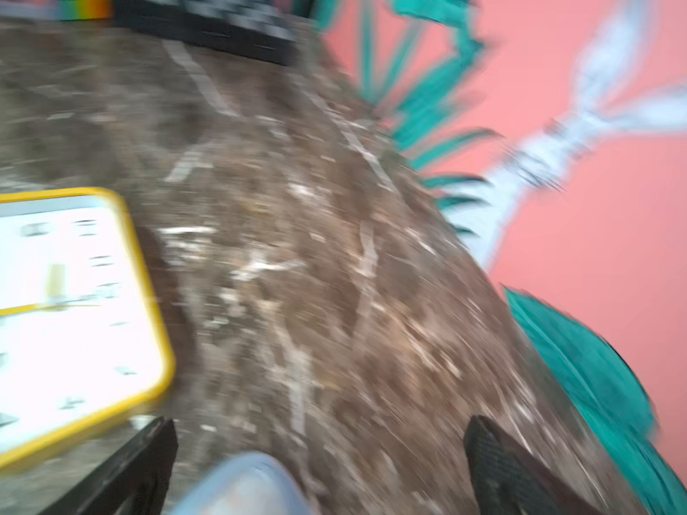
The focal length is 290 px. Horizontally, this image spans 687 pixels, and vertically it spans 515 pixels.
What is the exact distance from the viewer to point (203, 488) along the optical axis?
155 mm

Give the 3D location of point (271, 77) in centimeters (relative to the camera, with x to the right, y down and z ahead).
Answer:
(-11.5, -26.3, 45.2)

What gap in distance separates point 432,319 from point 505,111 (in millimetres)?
291

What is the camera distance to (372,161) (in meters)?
0.476

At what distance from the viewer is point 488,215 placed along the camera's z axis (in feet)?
1.555

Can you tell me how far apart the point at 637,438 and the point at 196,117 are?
689mm

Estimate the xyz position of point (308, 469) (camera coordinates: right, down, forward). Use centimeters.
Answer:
(-2.8, 15.2, 21.7)

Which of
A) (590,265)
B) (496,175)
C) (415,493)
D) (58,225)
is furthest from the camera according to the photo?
(496,175)

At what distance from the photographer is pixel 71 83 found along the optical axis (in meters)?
0.275

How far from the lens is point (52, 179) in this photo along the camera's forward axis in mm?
222

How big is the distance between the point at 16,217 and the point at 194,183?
13.8 centimetres

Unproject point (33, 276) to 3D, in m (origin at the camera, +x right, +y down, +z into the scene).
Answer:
(-0.221, 0.012, 0.186)

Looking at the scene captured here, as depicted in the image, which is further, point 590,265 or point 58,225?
point 590,265

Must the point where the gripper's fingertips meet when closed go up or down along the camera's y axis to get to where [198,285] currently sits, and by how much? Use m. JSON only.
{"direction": "up", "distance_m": 0.030}

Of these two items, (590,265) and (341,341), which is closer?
(341,341)

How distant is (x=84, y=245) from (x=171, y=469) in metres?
0.208

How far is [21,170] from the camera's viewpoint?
215 mm

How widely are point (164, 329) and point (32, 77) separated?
27.3 centimetres

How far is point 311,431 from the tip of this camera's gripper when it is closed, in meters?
0.161

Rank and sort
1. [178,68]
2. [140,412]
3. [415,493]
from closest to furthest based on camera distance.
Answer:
[140,412] → [415,493] → [178,68]

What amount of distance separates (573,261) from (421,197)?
0.717 ft

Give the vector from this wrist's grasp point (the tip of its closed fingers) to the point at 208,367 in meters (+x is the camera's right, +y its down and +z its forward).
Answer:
(-0.098, 0.027, 0.121)

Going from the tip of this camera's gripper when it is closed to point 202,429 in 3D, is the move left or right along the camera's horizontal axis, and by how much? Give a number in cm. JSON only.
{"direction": "left", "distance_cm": 9.3}

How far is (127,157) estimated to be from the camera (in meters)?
0.266

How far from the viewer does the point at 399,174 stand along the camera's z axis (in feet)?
1.625

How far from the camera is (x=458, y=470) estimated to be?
0.282 metres

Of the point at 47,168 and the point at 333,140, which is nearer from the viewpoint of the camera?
the point at 47,168
